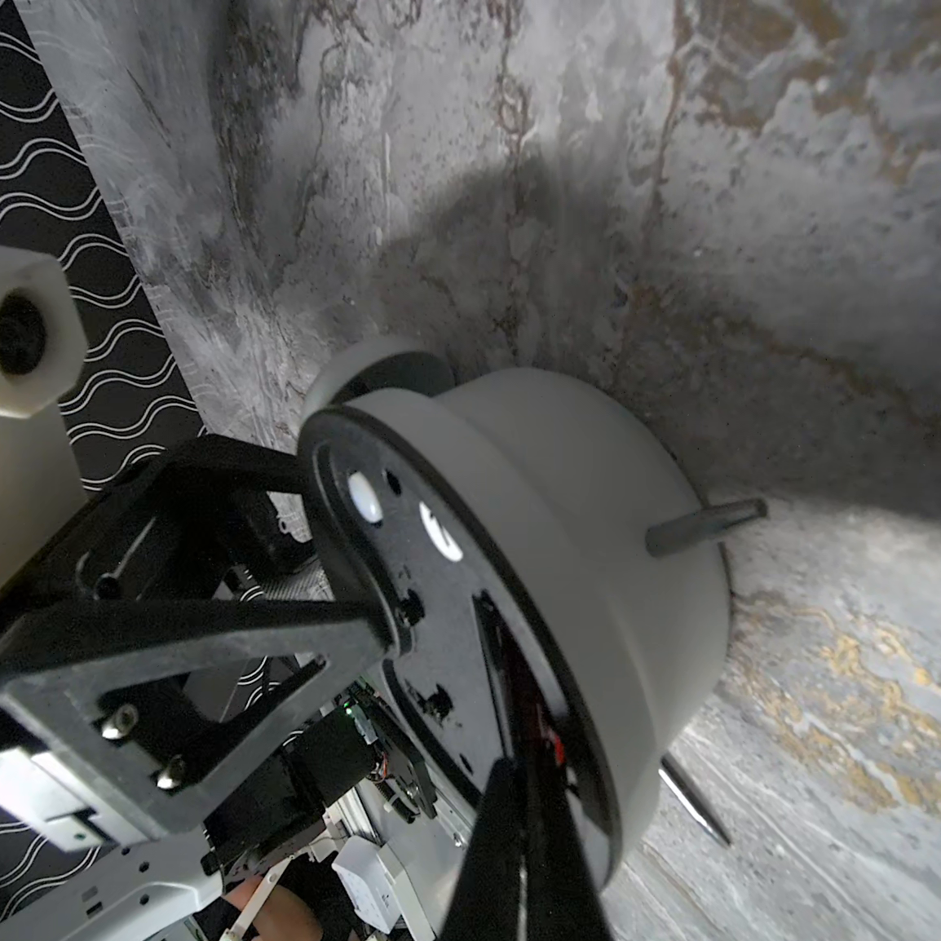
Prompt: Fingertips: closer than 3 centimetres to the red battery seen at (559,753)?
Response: Yep

